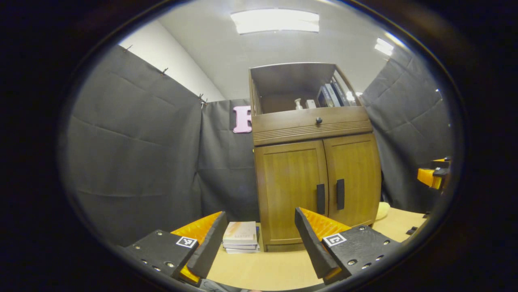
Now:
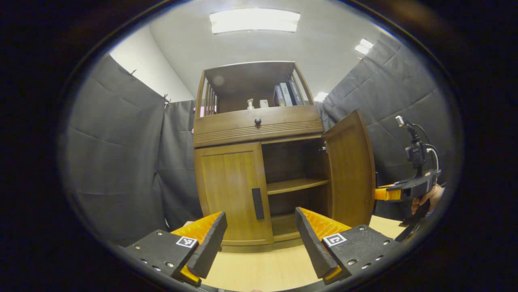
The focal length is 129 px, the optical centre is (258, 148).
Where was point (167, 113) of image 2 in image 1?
[206, 112]
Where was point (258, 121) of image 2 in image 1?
[319, 120]
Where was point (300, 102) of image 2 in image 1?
[346, 103]
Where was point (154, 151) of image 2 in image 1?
[194, 150]
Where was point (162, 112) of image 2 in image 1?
[199, 111]
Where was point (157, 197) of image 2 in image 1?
[197, 196]
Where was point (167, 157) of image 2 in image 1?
[208, 155]
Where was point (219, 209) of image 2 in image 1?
[283, 204]
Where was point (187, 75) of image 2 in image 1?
[217, 75]
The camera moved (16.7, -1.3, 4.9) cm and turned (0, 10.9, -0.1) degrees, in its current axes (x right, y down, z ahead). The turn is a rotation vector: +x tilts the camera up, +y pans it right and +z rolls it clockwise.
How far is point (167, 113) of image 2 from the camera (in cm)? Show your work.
In image 1: (206, 112)
Lens distortion: too large to triangulate
Depth by eye ≈ 110.7 cm
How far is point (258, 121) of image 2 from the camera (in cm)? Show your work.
In image 1: (319, 120)
Lens distortion: too large to triangulate
Depth by eye ≈ 50.4 cm
